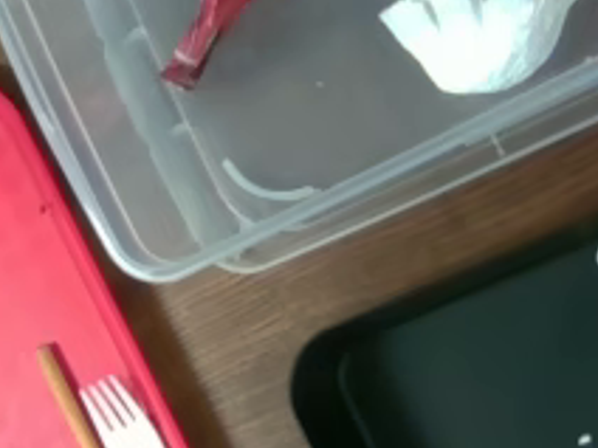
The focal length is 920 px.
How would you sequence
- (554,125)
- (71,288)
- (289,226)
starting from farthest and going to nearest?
(71,288) > (554,125) > (289,226)

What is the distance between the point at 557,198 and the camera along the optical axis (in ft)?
1.184

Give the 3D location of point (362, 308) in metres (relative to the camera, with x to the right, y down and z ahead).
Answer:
(0.022, 0.033, 0.377)

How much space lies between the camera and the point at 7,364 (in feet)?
1.360

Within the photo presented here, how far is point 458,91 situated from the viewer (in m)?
0.342

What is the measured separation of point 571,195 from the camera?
1.181 feet

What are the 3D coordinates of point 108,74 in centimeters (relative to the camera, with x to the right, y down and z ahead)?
(-7.2, -5.7, 34.5)

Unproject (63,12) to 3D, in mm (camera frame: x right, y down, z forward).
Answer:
(-87, -79, 333)

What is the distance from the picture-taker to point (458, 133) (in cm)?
30.5

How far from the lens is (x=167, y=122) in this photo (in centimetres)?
38.8

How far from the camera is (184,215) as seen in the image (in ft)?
1.168

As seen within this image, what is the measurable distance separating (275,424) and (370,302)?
0.209 feet

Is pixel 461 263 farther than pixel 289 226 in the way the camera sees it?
Yes

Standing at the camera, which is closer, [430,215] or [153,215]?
[153,215]

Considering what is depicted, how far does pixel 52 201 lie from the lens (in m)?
0.402

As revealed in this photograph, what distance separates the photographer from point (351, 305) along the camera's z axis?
37.9 centimetres

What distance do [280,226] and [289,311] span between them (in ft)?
0.326

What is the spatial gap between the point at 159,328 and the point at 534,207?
0.154 metres

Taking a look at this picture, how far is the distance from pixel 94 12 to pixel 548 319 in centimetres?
21.4

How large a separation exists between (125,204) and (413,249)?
124mm

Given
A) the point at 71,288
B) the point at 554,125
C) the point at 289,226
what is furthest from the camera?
the point at 71,288

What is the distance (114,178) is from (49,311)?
0.432 feet

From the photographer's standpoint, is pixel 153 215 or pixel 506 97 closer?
pixel 153 215
